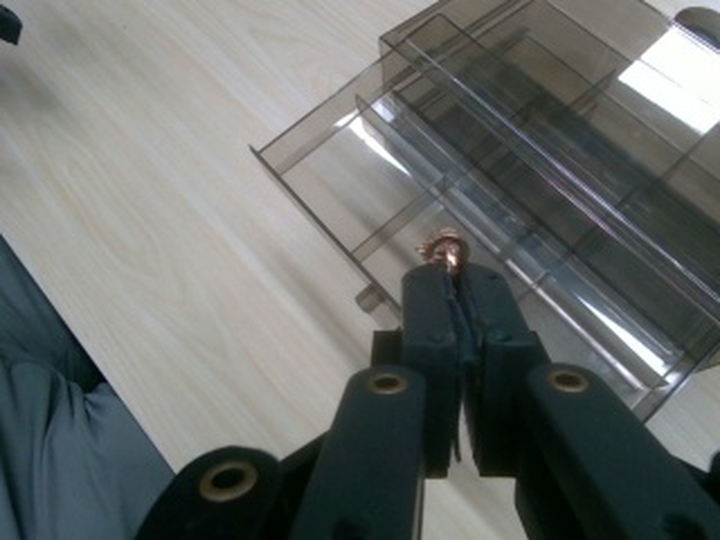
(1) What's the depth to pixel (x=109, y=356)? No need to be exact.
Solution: Roughly 32 cm.
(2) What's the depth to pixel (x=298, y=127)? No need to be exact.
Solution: Roughly 26 cm.
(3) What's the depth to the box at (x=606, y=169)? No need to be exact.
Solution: Roughly 23 cm.
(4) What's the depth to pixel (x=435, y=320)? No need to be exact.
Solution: Roughly 8 cm.
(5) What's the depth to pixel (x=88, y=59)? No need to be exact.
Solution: Roughly 42 cm.
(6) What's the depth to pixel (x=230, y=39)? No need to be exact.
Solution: Roughly 41 cm.
